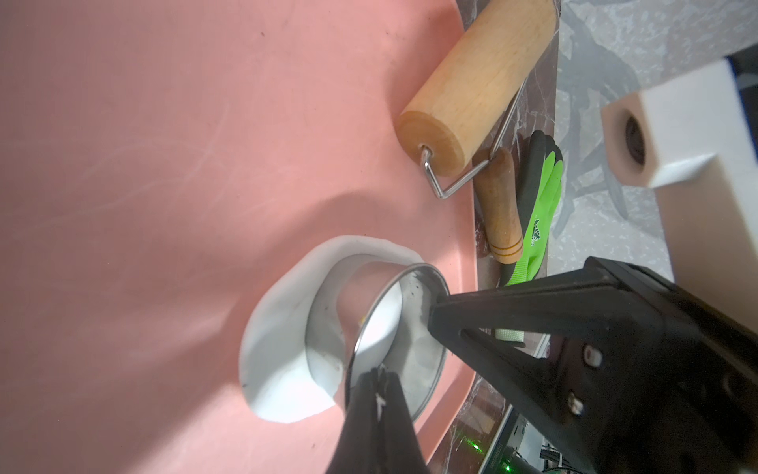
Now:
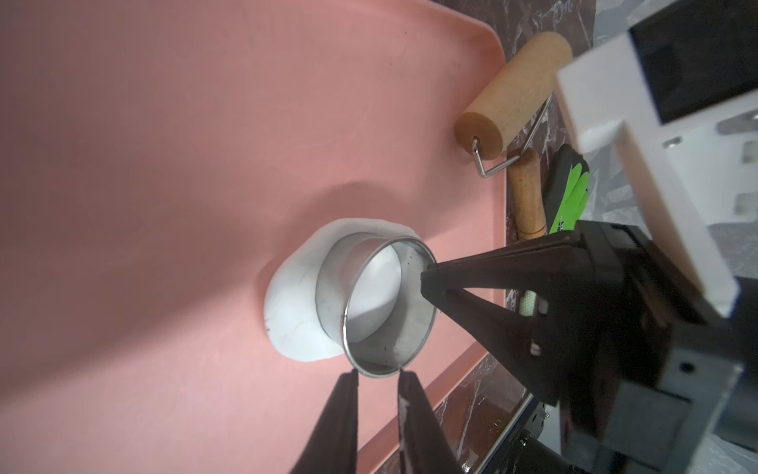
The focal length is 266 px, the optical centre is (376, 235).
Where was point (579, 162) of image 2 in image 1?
[552, 150]
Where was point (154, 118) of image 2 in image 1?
out of view
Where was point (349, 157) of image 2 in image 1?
[189, 219]
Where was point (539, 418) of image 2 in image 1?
[520, 431]
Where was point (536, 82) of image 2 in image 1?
[509, 60]
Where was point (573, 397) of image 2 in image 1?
moved
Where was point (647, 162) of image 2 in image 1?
moved
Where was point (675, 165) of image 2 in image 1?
out of view
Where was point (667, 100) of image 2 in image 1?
moved
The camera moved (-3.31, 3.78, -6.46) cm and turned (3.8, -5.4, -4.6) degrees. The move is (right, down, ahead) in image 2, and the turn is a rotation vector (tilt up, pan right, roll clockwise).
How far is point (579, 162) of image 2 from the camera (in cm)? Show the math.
Match in image 1: (552, 150)
Lens distortion: small
Without the rotation = (552, 150) rotated by (-3.8, 5.4, 4.6) degrees = (593, 180)
Parallax in y = 180 - 162 = 18 px
Pixels from centre = 180 - 235 = -55 px
Depth = (focal length * move down - pixels from centre * move ahead) / parallax = (266 * 3.78 - (-55) * (-6.46)) / 18 = (1005.48 - 355.3) / 18 = 650.18 / 18 = 36.1 cm
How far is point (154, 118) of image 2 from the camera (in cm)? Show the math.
Match in image 1: out of view, so can't triangulate
Depth ≈ 9.5 cm
